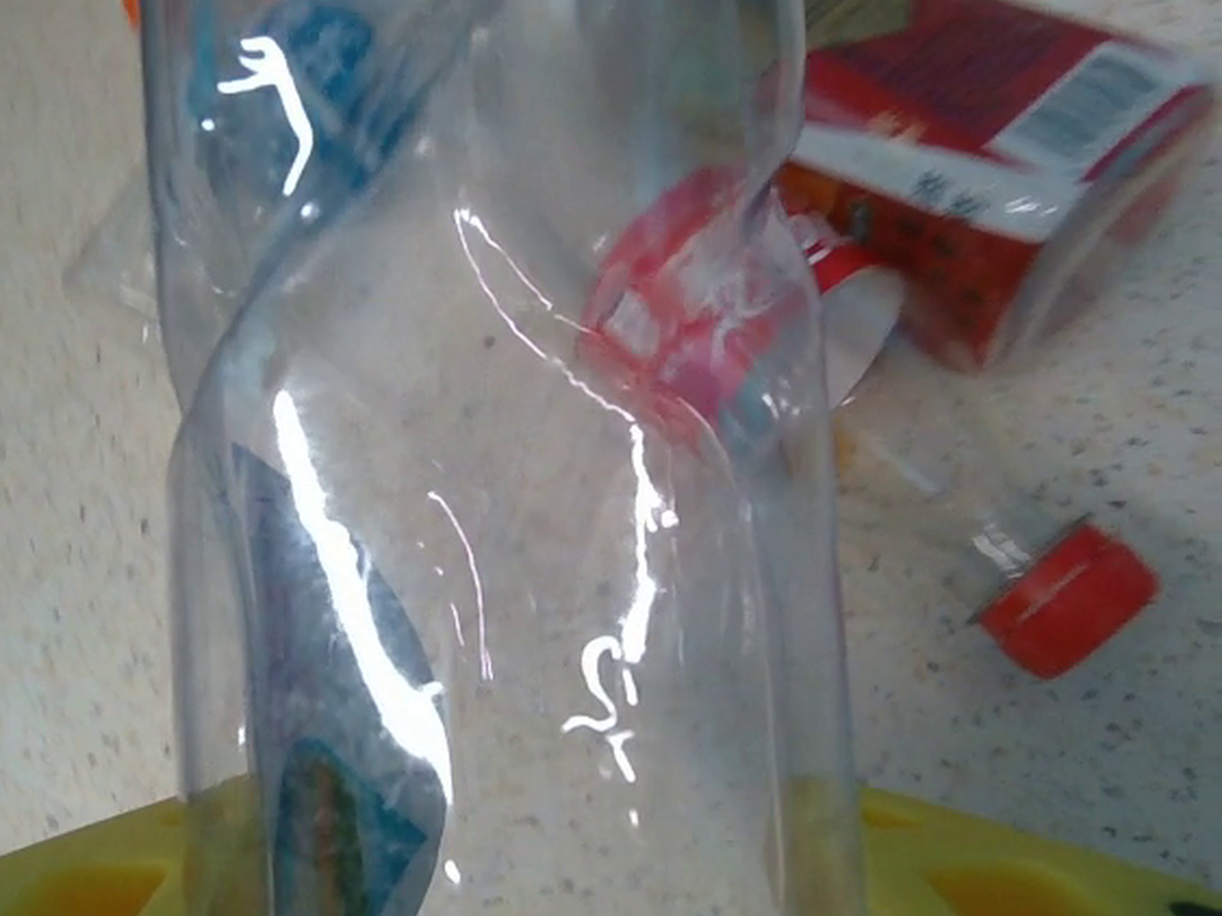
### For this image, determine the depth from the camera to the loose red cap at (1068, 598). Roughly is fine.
15 cm

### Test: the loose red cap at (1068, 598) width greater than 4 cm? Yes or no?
no

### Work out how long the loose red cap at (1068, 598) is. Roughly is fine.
3 cm

